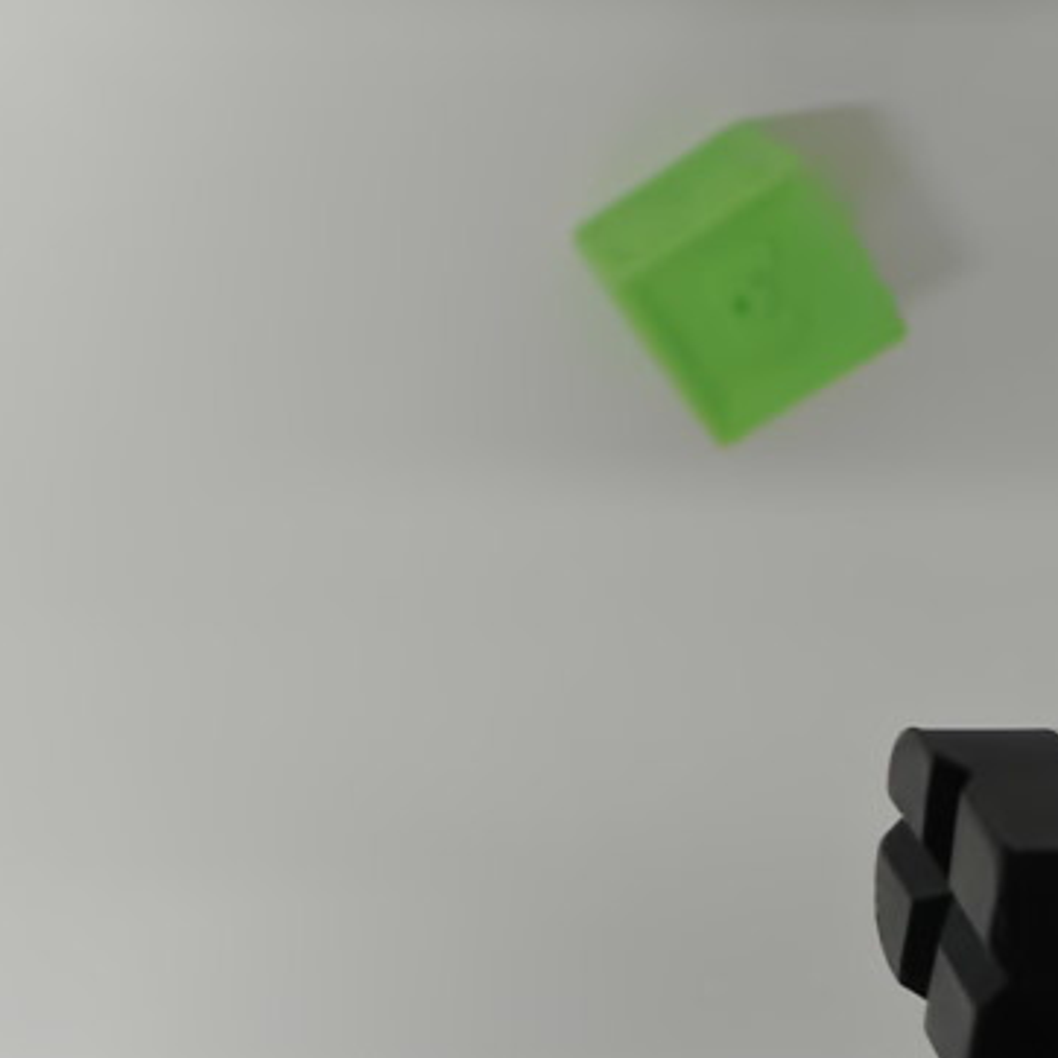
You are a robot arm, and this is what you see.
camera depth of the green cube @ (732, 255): 0.359 metres
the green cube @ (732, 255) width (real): 0.056 metres
